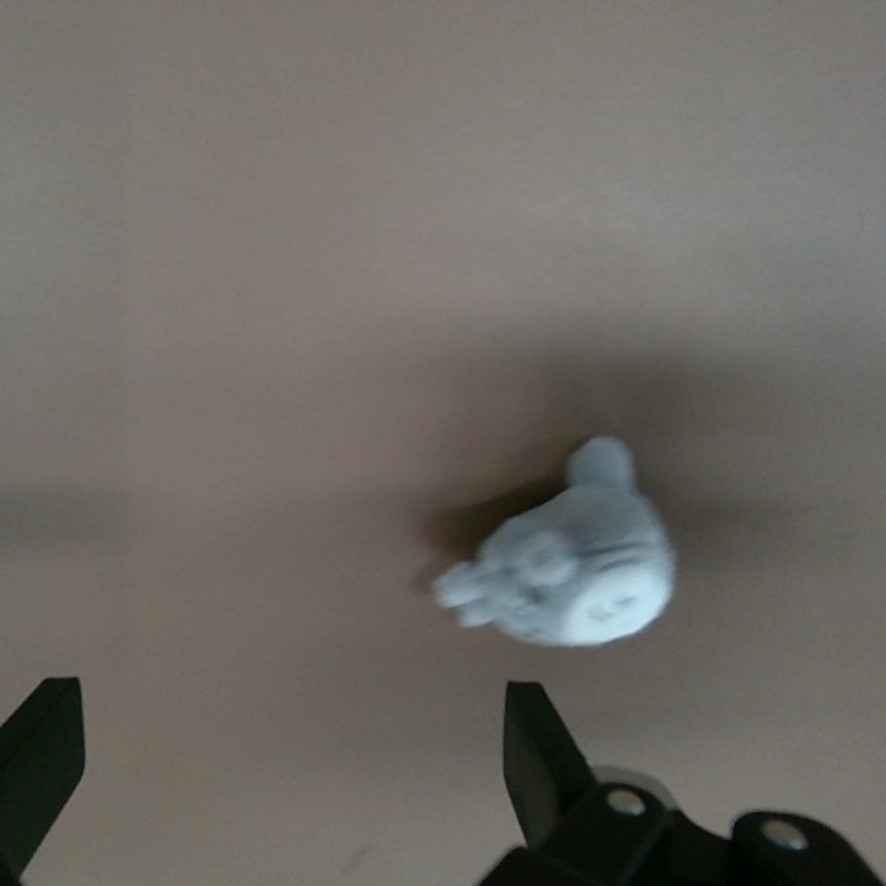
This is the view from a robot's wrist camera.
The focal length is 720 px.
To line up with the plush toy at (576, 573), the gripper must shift right.
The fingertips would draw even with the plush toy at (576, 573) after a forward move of 168 mm.
